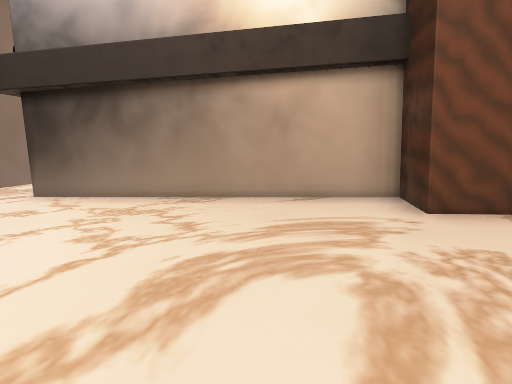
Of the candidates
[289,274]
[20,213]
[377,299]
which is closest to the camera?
[377,299]

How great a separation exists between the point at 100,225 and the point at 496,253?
0.304 metres

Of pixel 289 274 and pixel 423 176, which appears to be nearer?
pixel 289 274

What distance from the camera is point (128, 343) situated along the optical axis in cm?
11.0

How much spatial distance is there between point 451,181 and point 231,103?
270 millimetres

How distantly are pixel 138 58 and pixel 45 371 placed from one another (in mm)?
399

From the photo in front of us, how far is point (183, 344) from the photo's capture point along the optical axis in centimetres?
10.9

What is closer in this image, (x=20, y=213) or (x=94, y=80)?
(x=20, y=213)

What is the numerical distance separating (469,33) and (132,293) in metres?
0.328

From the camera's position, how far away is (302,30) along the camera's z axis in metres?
0.370

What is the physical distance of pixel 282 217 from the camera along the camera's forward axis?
0.301 m

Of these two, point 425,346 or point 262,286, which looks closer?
point 425,346

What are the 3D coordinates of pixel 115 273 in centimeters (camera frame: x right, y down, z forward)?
(-7.8, 4.5, 17.4)

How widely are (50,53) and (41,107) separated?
0.273 ft

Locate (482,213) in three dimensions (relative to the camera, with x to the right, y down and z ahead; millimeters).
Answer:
(208, 20, 289)

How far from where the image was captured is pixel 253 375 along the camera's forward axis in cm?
9.3

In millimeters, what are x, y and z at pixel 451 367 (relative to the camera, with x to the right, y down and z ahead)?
(58, 52, 94)

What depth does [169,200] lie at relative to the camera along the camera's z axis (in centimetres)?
42.2

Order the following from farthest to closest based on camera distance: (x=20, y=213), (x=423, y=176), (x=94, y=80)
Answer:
1. (x=94, y=80)
2. (x=20, y=213)
3. (x=423, y=176)

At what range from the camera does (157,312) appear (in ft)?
0.429

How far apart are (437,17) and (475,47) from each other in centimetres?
4.2

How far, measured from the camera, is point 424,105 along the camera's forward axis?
304 mm

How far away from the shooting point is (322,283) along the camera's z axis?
154mm
